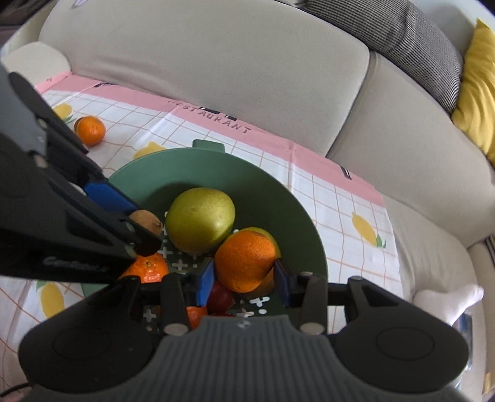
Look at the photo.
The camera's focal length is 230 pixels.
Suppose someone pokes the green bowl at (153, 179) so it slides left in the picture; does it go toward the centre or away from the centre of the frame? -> Away from the centre.
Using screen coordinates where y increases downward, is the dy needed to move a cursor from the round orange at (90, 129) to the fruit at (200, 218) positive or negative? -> Positive.
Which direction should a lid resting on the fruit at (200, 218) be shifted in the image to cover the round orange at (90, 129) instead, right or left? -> Left.
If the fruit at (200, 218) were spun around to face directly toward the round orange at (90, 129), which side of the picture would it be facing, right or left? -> Left.
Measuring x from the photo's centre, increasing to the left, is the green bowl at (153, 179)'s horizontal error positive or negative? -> Positive.
